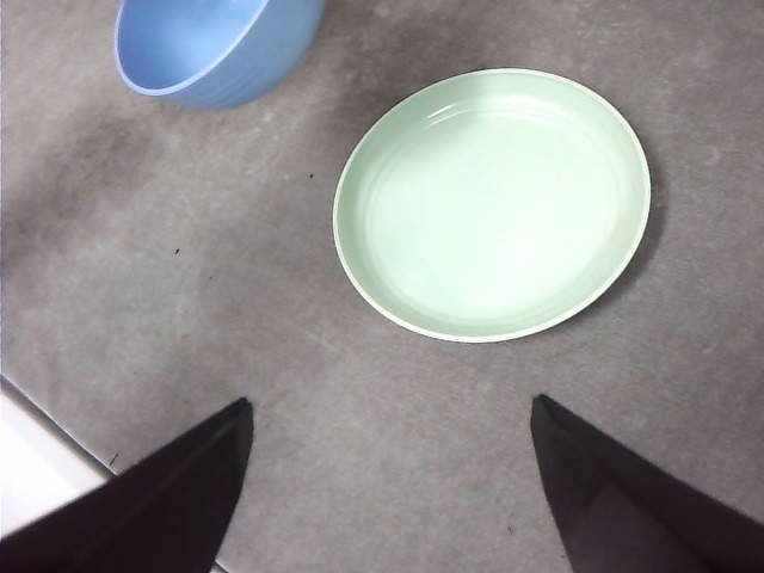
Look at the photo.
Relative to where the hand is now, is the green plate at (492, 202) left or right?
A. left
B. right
B

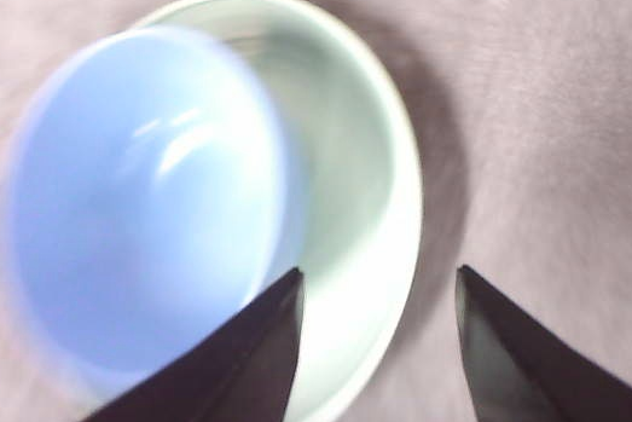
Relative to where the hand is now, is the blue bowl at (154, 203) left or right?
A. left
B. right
A

